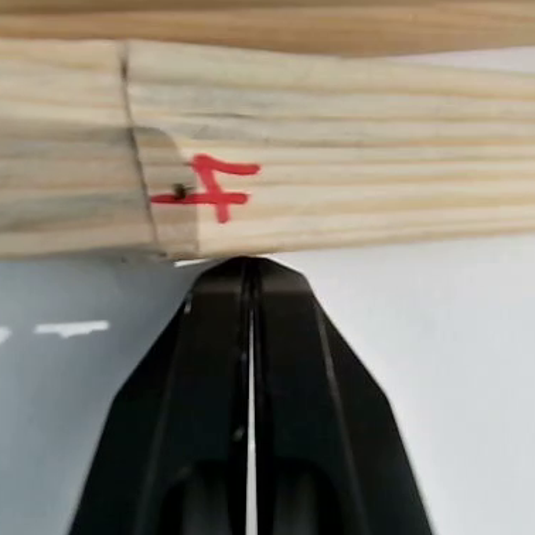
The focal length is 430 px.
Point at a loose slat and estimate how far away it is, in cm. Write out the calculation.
Location: (365, 147)
Edges: (320, 246), (321, 57)
Apparent size = √((321 − 320)² + (246 − 57)²) = 189 px
True size ≈ 3.9 cm
Distance from the camera = focal length × true size / apparent size = 430 × 3.9 / 189 = 8.9 cm
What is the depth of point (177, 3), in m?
0.079
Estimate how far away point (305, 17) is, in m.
0.092
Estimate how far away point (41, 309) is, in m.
0.088
